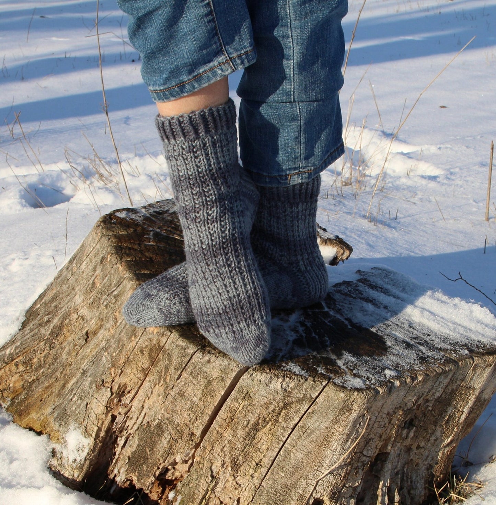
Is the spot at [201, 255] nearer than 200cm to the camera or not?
Yep.
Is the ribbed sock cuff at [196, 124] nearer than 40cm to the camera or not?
Nope.
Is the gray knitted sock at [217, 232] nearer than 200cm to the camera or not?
Yep.
